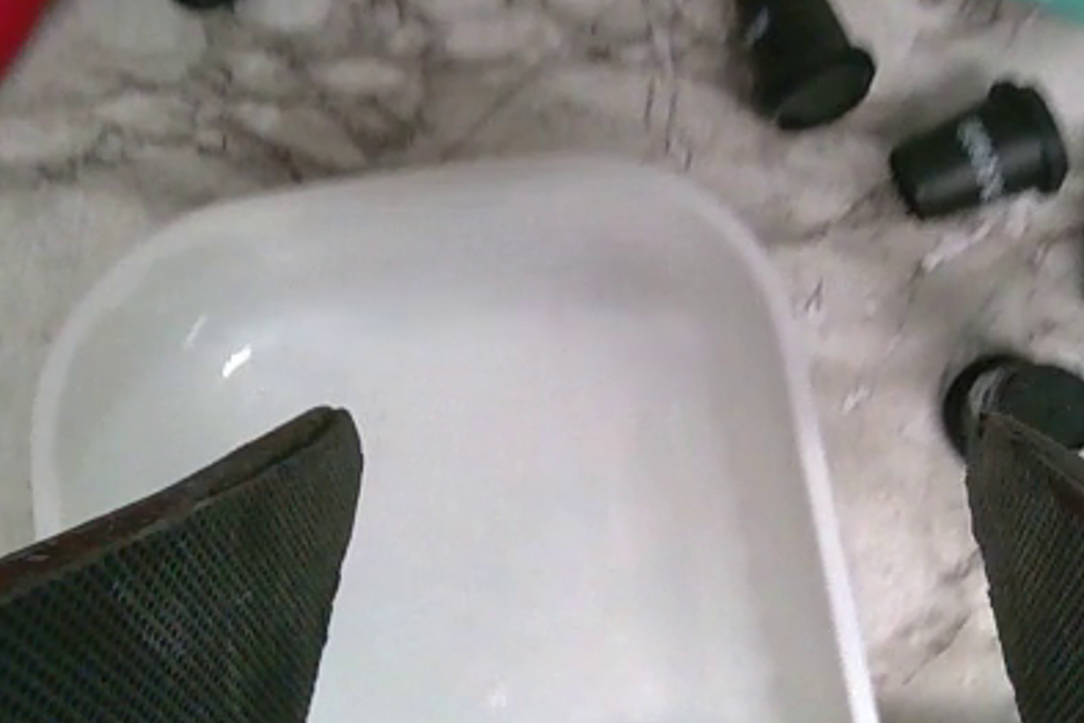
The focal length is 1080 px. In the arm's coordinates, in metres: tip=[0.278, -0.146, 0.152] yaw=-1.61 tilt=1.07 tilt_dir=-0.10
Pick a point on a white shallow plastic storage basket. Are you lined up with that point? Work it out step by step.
White shallow plastic storage basket: pixel (804, 438)
Spot straight below the gripper: (586, 471)
Gap right in the picture ≈ 0.045 m
Gap up in the picture ≈ 0.005 m
Picture right, in the arm's axes = (cos(yaw), sin(yaw)) = (cos(-1.61), sin(-1.61)) = (-0.039, -0.999)
Picture up, in the arm's axes = (-sin(yaw), cos(yaw)) = (0.999, -0.039)
Move = gap right · picture right + gap up · picture up = 0.045 · (-0.039, -0.999) + 0.005 · (0.999, -0.039) = (0.003, -0.045) m
Target = tip + move = (0.278, -0.146) + (0.003, -0.045) = (0.281, -0.191) m
Length of the move = √(0.003² + (-0.045)²) = 0.045 m
Lined up (within 0.02 m)? 0.045 ≥ 0.02, so no
